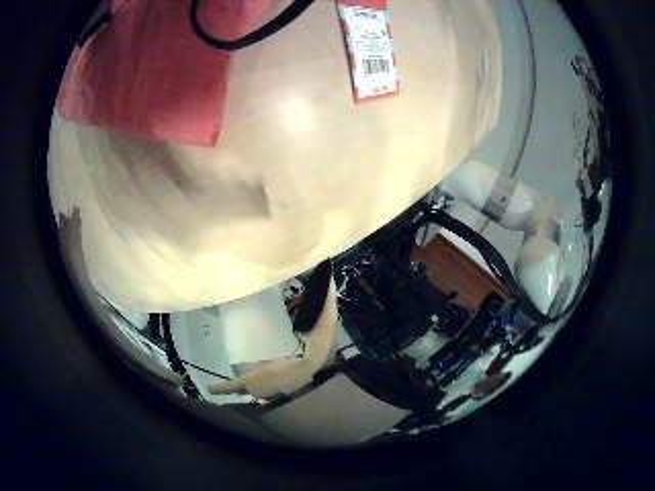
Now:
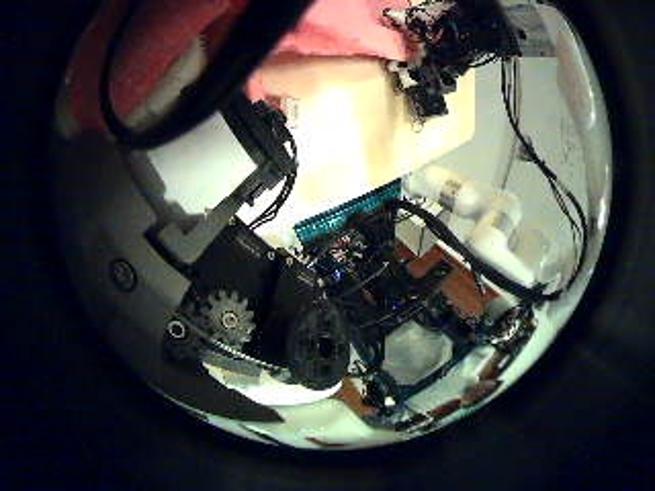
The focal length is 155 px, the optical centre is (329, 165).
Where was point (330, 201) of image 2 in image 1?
[351, 240]
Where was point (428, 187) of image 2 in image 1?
[472, 191]
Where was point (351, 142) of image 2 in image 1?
[398, 129]
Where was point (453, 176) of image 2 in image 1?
[498, 177]
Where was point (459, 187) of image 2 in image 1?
[510, 193]
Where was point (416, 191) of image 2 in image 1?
[452, 194]
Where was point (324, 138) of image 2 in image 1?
[348, 119]
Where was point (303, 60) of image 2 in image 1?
out of view
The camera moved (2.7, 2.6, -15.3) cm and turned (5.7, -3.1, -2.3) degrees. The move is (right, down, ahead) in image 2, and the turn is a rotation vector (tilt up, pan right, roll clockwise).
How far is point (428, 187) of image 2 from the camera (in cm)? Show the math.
Match in image 1: (472, 191)
Lens distortion: too large to triangulate
Estimated depth: about 36.0 cm
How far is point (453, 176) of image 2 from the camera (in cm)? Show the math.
Match in image 1: (498, 177)
Lens distortion: too large to triangulate
Estimated depth: about 32.0 cm
